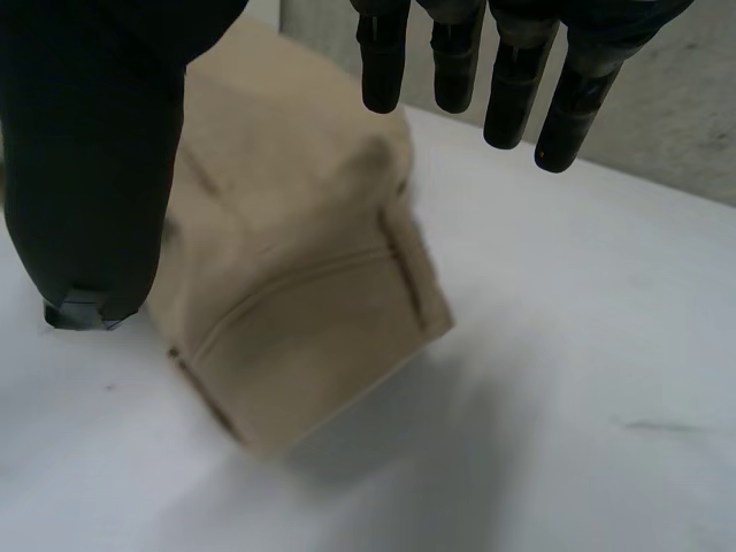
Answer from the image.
The spot at pixel (30, 368) and the spot at pixel (352, 481): which of them is farther from the lens?
the spot at pixel (30, 368)
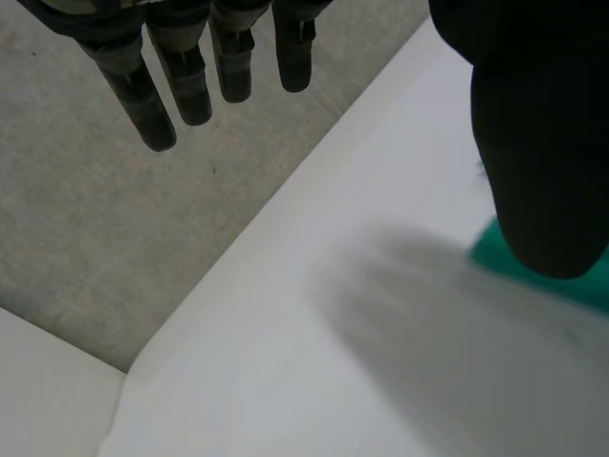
The spot at pixel (169, 431) and the spot at pixel (360, 37): which of them is farther from the lens?
the spot at pixel (360, 37)
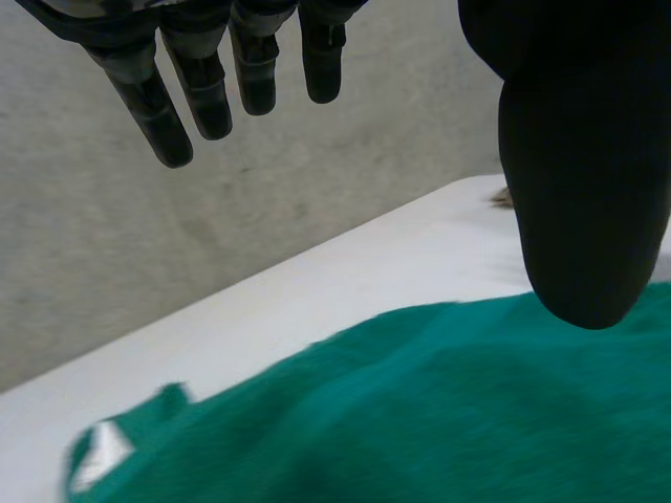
The spot at pixel (150, 235) and the spot at pixel (67, 381): which of them is farther from the lens?
the spot at pixel (150, 235)
